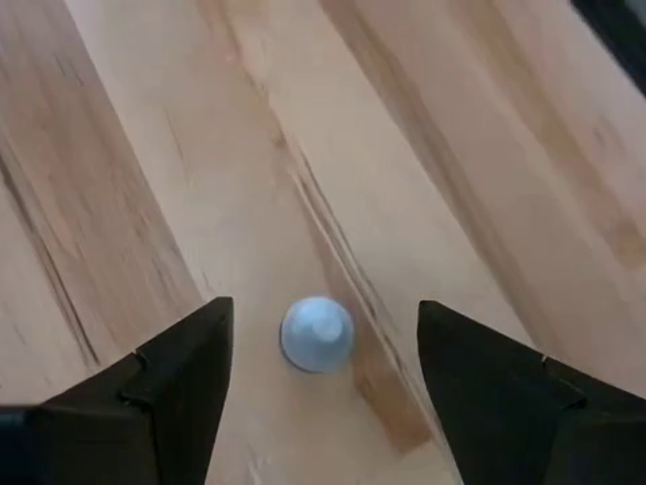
| the surface at <452, 120> ↔ the surface at <154, 272> distance | 4.6 inches |
| the surface at <203, 30>/the surface at <279, 298> farther from lens | the surface at <203, 30> |
| direct distance the surface at <92, 218>–the surface at <98, 330> | 1.4 inches |
| the surface at <203, 30>–the surface at <279, 298> distance | 4.1 inches |
| the surface at <452, 120> behind the surface at <154, 272> (depth) | 1.1 inches |
| range to the surface at <98, 330> | 5.1 inches |
| camera depth of the surface at <364, 233> | 5.8 inches |
| depth at the surface at <92, 218> | 5.4 inches |
